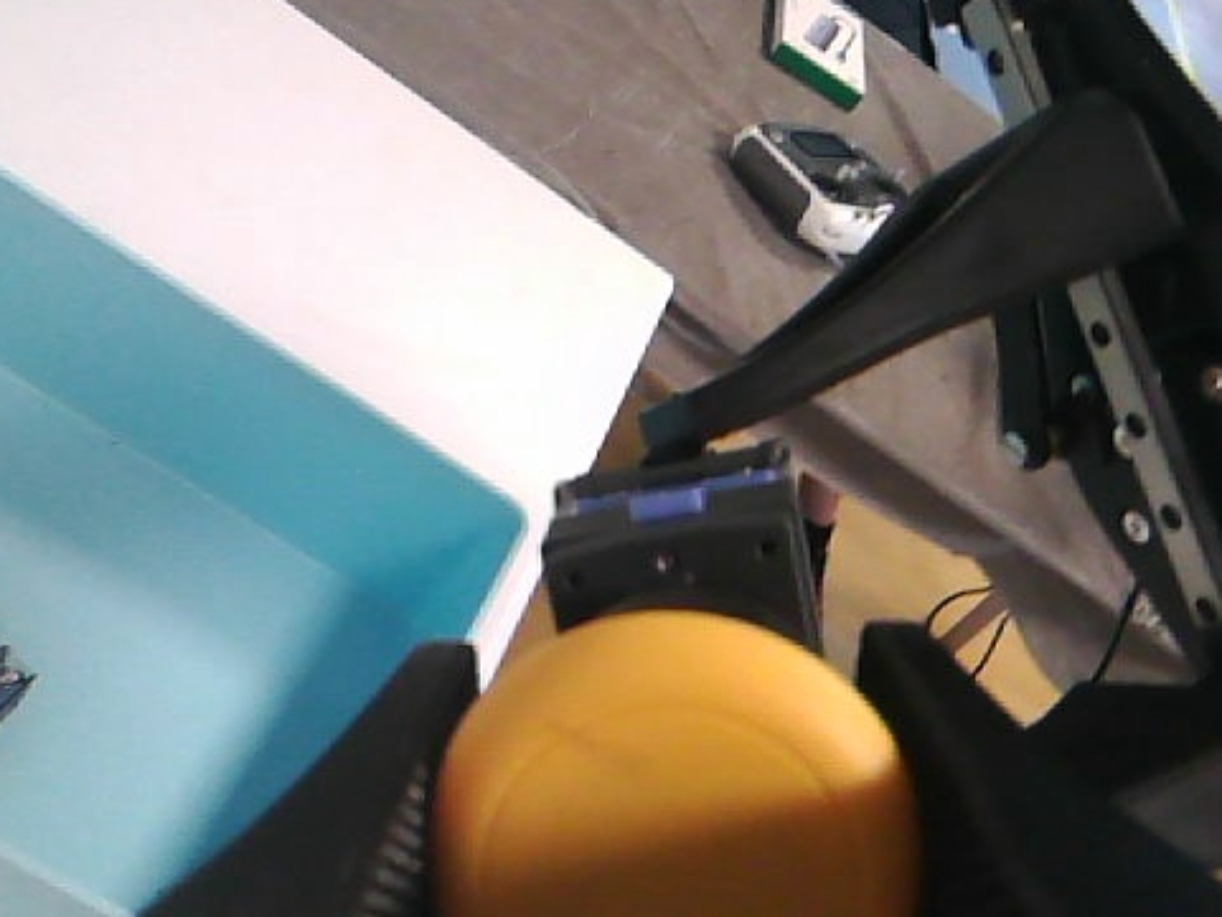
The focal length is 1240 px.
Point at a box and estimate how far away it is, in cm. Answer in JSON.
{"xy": [816, 36], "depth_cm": 137.5}
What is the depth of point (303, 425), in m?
0.585
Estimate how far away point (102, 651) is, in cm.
53.0
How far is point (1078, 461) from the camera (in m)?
0.238
